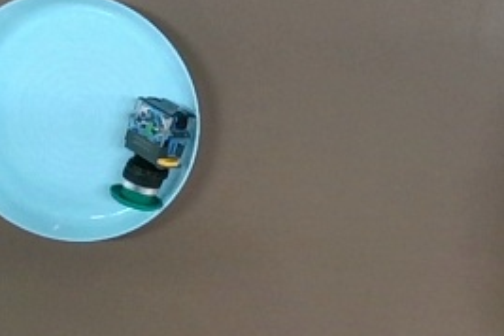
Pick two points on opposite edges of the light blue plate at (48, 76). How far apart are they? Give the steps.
Physical size: about 18.4 cm
Edge pixels: (17, 225), (126, 7)
Apparent size = sqrt((126 - 17)^2 + (225 - 7)^2) = 244 px
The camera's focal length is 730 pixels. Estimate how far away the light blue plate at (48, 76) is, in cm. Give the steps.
Distance from the camera = focal length * physical size / apparent size = 730 * 18.4 / 244 = 55.0 cm
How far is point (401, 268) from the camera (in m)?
0.58
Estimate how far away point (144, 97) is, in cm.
52.6
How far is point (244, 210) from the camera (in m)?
0.57
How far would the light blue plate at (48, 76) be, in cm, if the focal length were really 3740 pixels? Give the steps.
Distance from the camera = focal length * physical size / apparent size = 3740 * 18.4 / 244 = 282.0 cm
